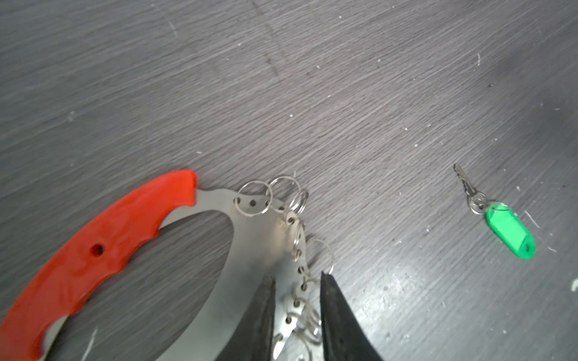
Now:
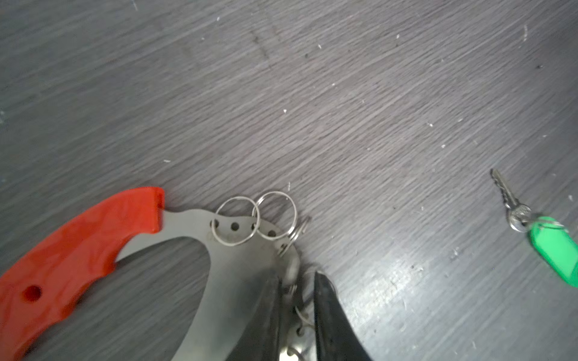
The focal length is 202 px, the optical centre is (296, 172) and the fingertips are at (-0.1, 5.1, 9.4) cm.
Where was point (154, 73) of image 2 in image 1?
[190, 84]
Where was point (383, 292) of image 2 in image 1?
[370, 260]
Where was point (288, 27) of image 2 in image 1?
[294, 52]
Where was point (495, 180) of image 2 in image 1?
[457, 173]
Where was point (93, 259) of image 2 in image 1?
[143, 225]
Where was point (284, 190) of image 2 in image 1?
[291, 176]
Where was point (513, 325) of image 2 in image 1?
[474, 289]
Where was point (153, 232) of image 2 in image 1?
[189, 206]
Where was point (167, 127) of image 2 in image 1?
[199, 126]
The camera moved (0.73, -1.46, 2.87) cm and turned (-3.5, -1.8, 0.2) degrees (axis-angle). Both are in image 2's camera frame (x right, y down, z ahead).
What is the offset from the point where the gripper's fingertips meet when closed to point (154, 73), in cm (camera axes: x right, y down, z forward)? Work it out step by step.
Match in image 1: (190, 84)
Lens distortion: small
Without the rotation = (190, 84) rotated by (3.5, 1.8, -0.2) degrees = (195, 71)
Parallax in x = 195 - 154 = 41 px
Pixels from centre = 195 - 296 = -101 px
Depth = (focal length * move right - pixels from centre * move ahead) / parallax = (202 * 0.73 - (-101) * 2.87) / 41 = (147.46 - (-289.87)) / 41 = 437.33 / 41 = 10.7 cm
Right of the camera: about -7.5 cm
Down from the camera: about -4.9 cm
Offset = (right, down, depth) - fingertips = (-7.5, -4.9, 10.7) - (-0.1, 5.1, 9.4) = (-7.4, -10.0, 1.3) cm
Between the fingers? no
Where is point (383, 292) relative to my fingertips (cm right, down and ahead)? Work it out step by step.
Match in image 1: (370, 260)
Lens distortion: small
Without the rotation = (370, 260) rotated by (3.5, 1.8, -0.2) degrees = (376, 246)
Parallax in y = 246 - 292 = -46 px
Pixels from centre = 246 - 172 = 74 px
Depth = (focal length * move down - pixels from centre * move ahead) / parallax = (202 * (-1.46) - 74 * 2.87) / (-46) = (-294.92 - 212.38) / (-46) = -507.3 / (-46) = 11.0 cm
Right of the camera: about 4.8 cm
Down from the camera: about 6.1 cm
Offset = (right, down, depth) - fingertips = (4.8, 6.1, 11.0) - (-0.1, 5.1, 9.4) = (4.9, 1.0, 1.6) cm
Between the fingers? maybe
